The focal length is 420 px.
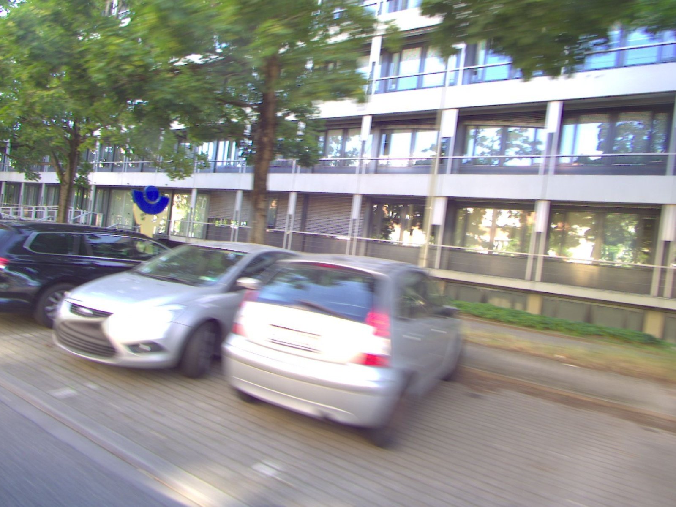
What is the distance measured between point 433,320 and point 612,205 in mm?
14157

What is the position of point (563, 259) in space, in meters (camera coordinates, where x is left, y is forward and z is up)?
(-8.01, 14.85, -0.20)

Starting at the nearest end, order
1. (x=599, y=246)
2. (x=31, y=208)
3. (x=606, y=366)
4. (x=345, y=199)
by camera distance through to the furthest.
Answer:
(x=606, y=366) → (x=599, y=246) → (x=345, y=199) → (x=31, y=208)

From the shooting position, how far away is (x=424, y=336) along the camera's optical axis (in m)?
3.92

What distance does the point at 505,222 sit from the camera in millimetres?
17358

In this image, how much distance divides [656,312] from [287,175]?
689 inches

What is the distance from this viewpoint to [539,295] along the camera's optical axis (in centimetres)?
1608

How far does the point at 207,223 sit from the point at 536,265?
18.7 m

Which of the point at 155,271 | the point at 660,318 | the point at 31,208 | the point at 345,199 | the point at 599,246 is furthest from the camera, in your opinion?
the point at 31,208

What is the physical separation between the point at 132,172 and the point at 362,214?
64.2 feet

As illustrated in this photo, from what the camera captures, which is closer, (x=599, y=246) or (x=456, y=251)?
(x=599, y=246)

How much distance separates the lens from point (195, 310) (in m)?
4.43

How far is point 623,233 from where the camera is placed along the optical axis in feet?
49.6

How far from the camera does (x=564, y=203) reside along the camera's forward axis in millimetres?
15894

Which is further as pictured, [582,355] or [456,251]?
[456,251]

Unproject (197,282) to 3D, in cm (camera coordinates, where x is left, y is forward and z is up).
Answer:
(168, 494, -34)

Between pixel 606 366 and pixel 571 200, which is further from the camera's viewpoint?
pixel 571 200

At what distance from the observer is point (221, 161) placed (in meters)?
25.9

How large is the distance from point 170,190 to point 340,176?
1401 cm

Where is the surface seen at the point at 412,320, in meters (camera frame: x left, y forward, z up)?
(-0.67, 3.75, -0.58)

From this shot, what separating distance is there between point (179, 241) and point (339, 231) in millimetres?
10694

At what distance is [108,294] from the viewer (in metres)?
4.39

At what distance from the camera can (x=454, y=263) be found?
18026 mm
